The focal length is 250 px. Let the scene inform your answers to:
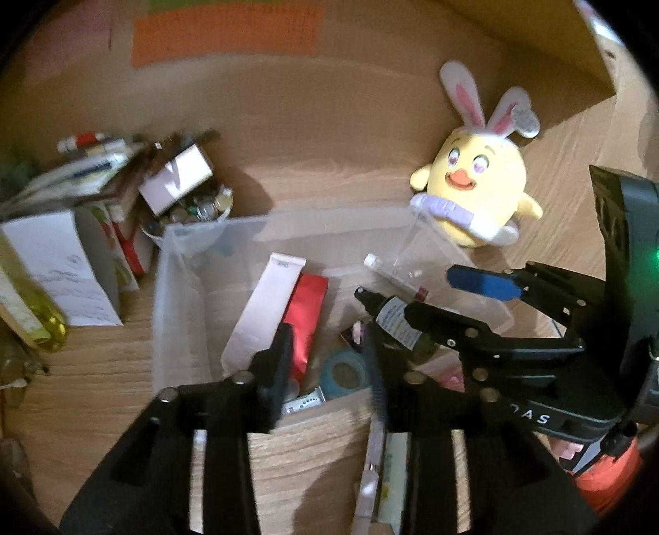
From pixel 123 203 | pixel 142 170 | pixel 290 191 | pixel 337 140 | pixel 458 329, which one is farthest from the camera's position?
pixel 290 191

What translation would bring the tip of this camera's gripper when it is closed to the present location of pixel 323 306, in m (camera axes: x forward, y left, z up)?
(0.113, 0.006, -0.003)

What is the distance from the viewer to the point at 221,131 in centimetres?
24.4

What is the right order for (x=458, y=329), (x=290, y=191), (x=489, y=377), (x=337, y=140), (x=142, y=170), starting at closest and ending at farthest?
(x=489, y=377) → (x=458, y=329) → (x=142, y=170) → (x=337, y=140) → (x=290, y=191)

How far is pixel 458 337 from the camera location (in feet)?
0.380

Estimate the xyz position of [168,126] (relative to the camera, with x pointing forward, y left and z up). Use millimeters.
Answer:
(209, 182, 159)

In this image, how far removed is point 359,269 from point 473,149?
0.733 ft

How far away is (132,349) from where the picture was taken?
0.173 m

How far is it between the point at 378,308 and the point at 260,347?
0.331 ft

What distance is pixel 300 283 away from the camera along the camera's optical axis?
0.220m

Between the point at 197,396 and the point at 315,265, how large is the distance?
0.672 feet

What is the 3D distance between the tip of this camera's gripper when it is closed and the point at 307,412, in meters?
0.043

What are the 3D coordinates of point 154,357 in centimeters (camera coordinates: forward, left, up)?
(10.7, 9.5, -4.9)

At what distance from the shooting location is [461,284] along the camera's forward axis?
170 mm

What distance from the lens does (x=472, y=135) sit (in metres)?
0.271

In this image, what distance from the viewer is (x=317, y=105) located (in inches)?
10.34

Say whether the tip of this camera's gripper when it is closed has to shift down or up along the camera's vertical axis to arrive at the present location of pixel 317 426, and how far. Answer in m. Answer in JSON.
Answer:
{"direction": "down", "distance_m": 0.086}

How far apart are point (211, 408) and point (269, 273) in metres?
0.156

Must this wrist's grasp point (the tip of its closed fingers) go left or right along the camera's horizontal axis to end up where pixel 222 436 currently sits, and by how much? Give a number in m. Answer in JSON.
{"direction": "left", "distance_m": 0.029}

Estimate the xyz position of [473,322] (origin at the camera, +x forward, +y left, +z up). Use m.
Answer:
(0.115, -0.075, -0.028)

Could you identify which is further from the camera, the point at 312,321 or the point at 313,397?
the point at 312,321

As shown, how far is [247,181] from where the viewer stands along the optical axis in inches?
11.95

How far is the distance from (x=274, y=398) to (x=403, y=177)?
1.294ft

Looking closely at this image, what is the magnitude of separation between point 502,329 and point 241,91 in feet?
1.127

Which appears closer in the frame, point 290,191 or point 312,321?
point 312,321

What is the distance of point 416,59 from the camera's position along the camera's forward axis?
0.240 metres
